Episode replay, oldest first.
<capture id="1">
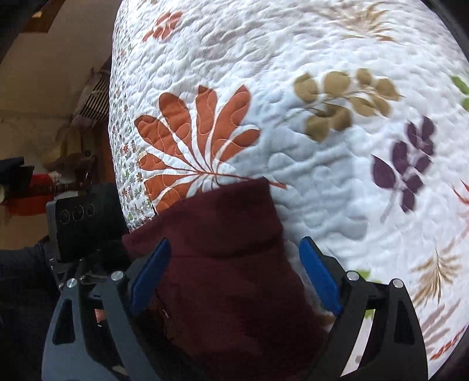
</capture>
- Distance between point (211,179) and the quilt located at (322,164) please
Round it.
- approximately 9 centimeters
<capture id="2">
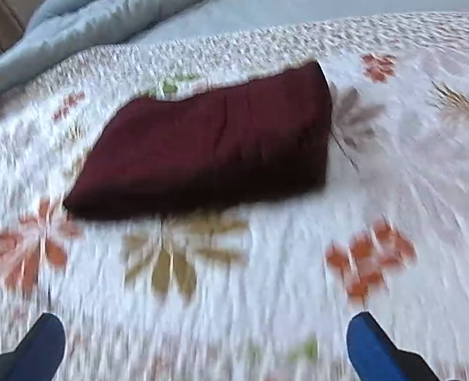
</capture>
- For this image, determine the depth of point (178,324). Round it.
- approximately 30 centimeters
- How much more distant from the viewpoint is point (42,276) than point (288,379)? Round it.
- approximately 13 centimeters
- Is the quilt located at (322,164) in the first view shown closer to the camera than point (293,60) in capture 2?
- yep
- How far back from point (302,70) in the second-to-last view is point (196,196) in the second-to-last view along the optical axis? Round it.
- approximately 4 centimeters
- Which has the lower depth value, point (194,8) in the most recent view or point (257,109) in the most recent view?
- point (257,109) in the most recent view
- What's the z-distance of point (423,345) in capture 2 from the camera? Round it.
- approximately 23 centimeters
